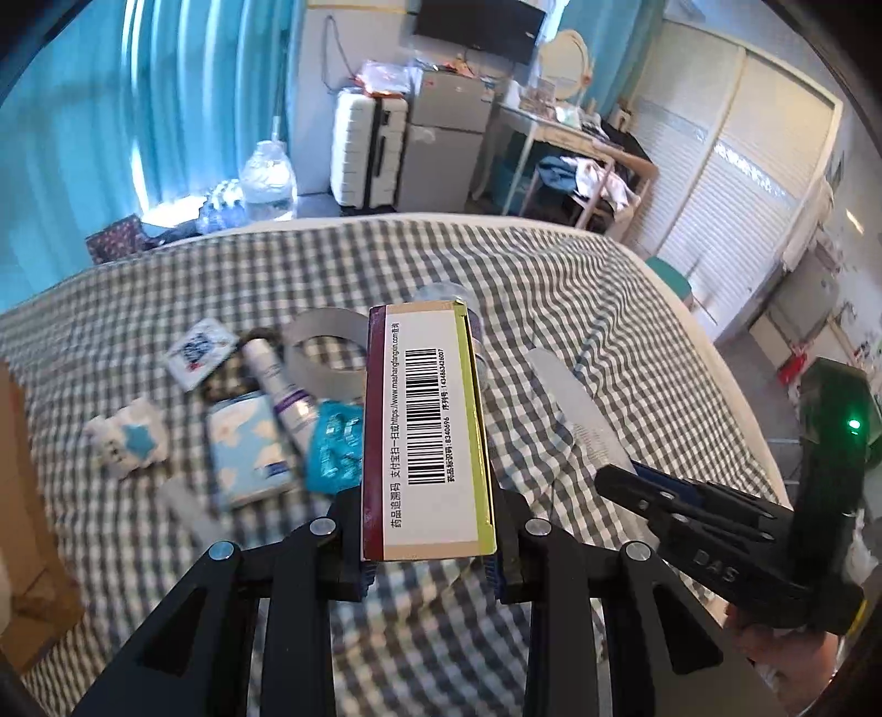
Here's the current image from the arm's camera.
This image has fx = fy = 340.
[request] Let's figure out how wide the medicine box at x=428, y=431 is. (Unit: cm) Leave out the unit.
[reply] 3.0
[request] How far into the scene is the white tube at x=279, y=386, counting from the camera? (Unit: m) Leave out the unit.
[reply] 0.239
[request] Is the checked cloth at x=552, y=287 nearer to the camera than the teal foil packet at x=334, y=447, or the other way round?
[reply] teal foil packet
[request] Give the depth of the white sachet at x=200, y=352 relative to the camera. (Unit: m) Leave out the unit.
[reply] 0.244
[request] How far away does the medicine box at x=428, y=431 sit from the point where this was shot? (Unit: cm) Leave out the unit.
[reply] 8.5
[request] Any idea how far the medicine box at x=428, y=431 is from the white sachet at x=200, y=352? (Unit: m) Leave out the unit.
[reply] 0.255
